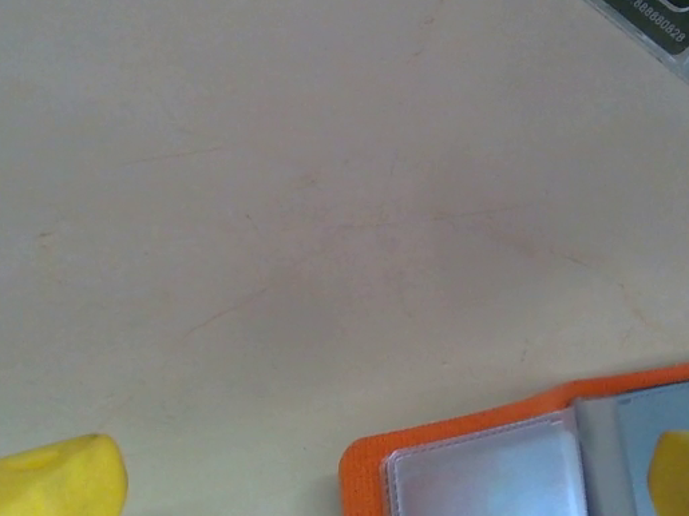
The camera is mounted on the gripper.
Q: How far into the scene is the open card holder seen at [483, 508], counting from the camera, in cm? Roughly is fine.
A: about 14 centimeters
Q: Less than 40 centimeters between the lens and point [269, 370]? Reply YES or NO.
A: YES
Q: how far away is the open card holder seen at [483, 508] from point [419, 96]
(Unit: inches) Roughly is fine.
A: about 5 inches
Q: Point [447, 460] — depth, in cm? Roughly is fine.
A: about 14 centimeters
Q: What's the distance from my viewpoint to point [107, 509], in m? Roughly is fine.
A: about 0.09 meters
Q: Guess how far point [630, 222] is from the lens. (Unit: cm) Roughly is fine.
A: about 16 centimeters
